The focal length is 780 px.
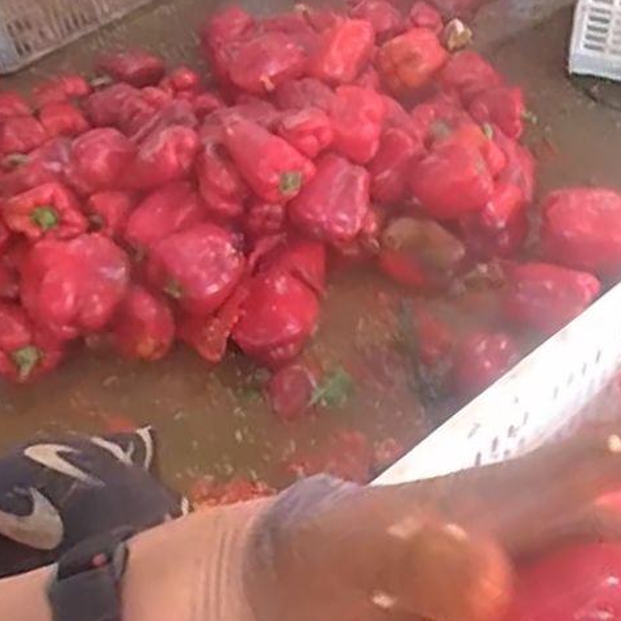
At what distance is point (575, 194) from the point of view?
35.59 inches

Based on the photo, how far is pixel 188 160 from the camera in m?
0.942

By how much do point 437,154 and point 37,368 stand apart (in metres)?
0.523

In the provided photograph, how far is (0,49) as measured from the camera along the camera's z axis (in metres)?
1.342

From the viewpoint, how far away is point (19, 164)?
1.029 m

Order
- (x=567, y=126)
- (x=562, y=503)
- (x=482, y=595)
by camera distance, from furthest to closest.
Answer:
(x=567, y=126)
(x=562, y=503)
(x=482, y=595)

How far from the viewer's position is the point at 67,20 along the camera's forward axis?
4.522 feet

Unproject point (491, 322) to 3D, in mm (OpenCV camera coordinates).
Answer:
(203, 11, 872)

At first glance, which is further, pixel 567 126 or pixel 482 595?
pixel 567 126

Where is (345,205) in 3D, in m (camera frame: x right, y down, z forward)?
(0.043, -0.127, 0.926)

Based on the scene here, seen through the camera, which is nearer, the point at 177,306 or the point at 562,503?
the point at 562,503

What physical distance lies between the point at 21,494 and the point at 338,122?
2.087 ft

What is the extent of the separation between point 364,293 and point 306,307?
3.99 inches

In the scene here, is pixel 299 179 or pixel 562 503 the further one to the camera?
pixel 299 179

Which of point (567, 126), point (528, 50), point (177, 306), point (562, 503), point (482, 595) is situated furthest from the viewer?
point (528, 50)

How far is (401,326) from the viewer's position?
0.937 m

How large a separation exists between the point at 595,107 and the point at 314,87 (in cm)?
43.8

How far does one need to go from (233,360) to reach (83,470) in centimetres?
53.9

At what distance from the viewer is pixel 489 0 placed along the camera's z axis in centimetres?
137.5

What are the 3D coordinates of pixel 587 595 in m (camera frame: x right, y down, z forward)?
(0.087, 0.087, 0.253)

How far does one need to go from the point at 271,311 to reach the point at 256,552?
608mm

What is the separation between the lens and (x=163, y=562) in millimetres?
292

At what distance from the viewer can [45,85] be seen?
3.985ft
